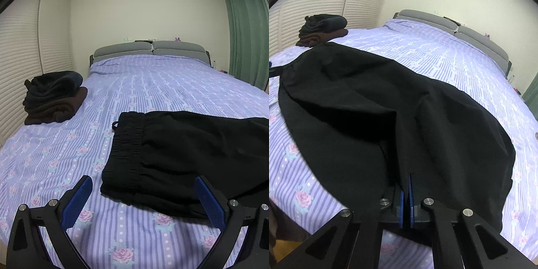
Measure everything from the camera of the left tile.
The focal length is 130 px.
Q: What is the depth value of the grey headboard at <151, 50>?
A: Approx. 1.595 meters
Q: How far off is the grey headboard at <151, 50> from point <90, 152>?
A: Approx. 1.919 meters
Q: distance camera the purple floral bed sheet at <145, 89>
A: Approx. 0.477 meters
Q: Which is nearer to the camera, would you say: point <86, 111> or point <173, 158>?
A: Point <173, 158>
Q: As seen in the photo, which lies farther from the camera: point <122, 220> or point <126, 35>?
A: Point <126, 35>
